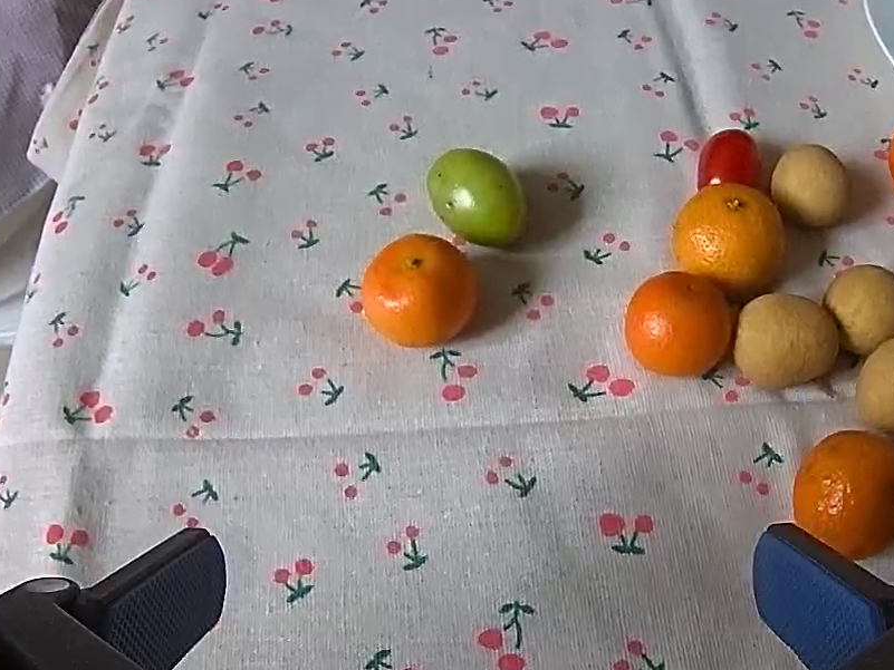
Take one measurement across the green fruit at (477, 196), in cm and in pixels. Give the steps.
Physical size ≈ 3.5 cm
Endpoints: (441, 154), (514, 240)
Apparent size = √((514 − 441)² + (240 − 154)²) = 113 px
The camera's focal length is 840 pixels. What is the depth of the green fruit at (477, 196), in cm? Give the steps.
Distance from the camera = focal length × physical size / apparent size = 840 × 3.5 / 113 = 26.0 cm
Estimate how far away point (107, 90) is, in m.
0.321
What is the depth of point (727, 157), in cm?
25.6
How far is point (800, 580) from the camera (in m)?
0.118
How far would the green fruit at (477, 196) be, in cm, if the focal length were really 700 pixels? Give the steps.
Distance from the camera = focal length × physical size / apparent size = 700 × 3.5 / 113 = 21.7 cm
